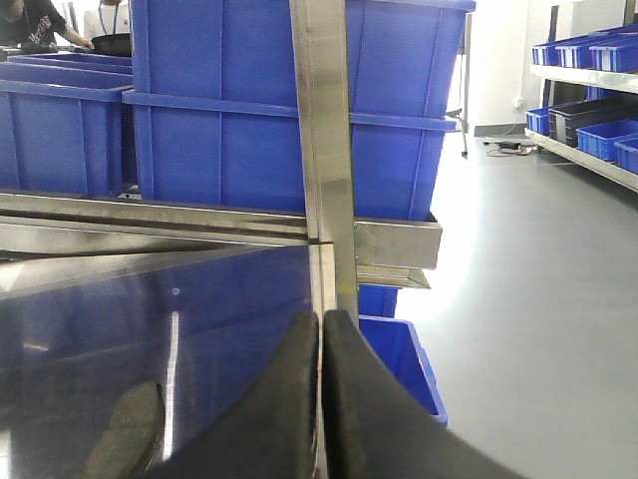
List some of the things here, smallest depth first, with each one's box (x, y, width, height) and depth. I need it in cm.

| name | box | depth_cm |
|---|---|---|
| metal shelving rack | [0, 0, 442, 319] | 66.1 |
| blue plastic bin | [132, 0, 344, 118] | 67.2 |
| blue plastic bin | [0, 63, 131, 134] | 70.0 |
| blue plastic bin | [123, 92, 333, 129] | 71.3 |
| blue plastic bin | [7, 53, 126, 22] | 106.9 |
| blue plastic bin | [360, 317, 89, 107] | 128.3 |

